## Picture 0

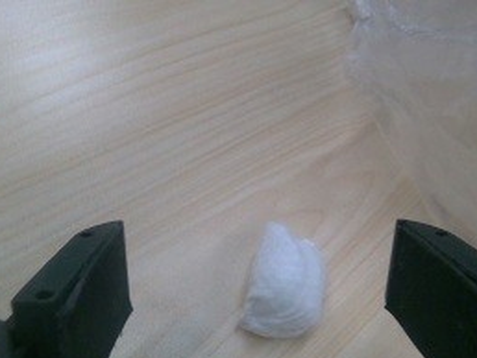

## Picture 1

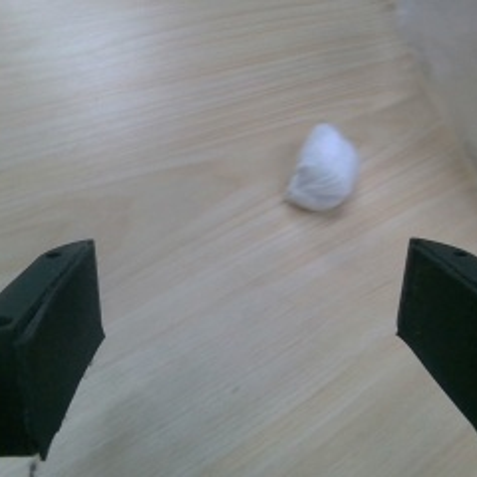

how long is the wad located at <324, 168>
It measures roughly 4 cm.
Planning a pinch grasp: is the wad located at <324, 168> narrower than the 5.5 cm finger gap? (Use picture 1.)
yes
